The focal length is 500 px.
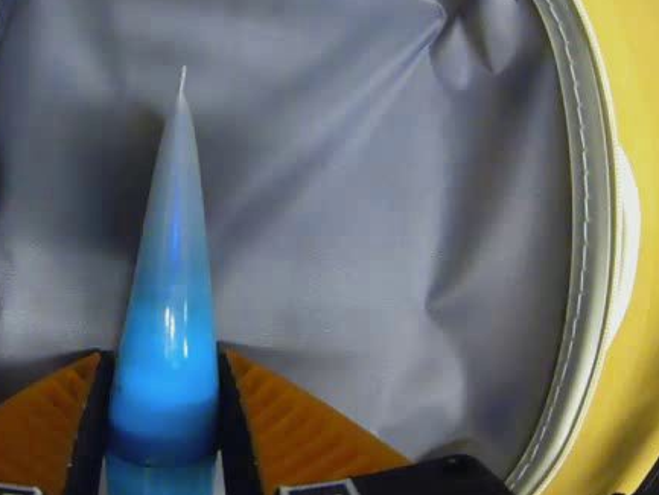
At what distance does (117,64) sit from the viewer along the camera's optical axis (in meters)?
0.132

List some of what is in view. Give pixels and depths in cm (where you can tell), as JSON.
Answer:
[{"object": "suitcase", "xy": [358, 105], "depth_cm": 17.5}, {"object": "blue tube", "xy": [169, 319]}]

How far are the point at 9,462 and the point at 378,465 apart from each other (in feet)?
0.253

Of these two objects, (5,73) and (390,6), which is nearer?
(5,73)

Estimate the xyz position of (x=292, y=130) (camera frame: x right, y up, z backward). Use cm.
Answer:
(-1.2, 4.6, -16.2)

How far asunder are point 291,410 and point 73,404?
0.056 meters

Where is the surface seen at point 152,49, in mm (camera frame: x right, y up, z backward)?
(-55, 73, -137)

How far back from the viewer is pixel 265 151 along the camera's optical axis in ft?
0.519

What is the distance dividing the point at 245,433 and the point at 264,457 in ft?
0.041

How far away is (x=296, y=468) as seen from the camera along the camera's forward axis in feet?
0.312

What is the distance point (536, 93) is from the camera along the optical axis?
177 mm

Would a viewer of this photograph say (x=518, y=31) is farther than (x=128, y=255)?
Yes

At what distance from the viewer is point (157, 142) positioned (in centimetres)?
14.0

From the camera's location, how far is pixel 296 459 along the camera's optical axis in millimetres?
99

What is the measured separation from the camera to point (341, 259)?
0.577 feet

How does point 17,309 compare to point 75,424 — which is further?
point 17,309

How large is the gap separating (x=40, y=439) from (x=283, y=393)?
0.214ft

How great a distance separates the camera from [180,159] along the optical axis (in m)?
0.122
